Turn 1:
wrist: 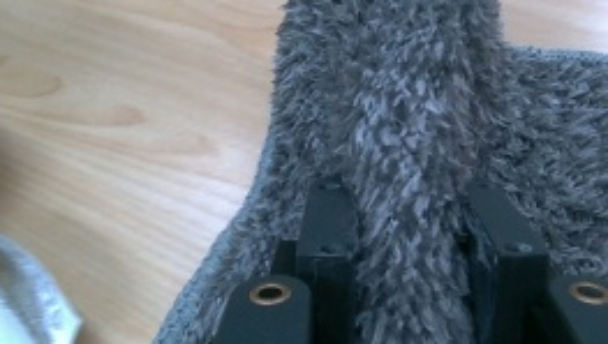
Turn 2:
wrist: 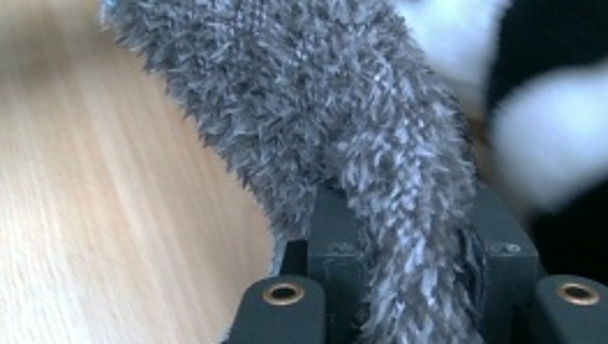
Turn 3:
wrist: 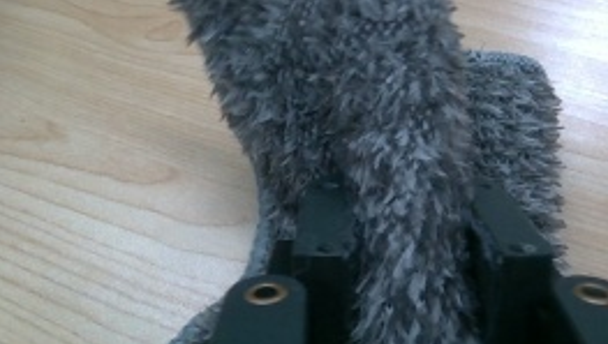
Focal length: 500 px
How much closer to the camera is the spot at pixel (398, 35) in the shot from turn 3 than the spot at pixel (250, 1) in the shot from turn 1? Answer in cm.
14.4 centimetres
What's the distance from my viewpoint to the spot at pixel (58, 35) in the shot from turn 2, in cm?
28.0 centimetres
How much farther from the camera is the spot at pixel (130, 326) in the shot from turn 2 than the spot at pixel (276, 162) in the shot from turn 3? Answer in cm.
8.3 centimetres
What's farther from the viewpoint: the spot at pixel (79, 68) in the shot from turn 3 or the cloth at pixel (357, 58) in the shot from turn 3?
the spot at pixel (79, 68) in the shot from turn 3
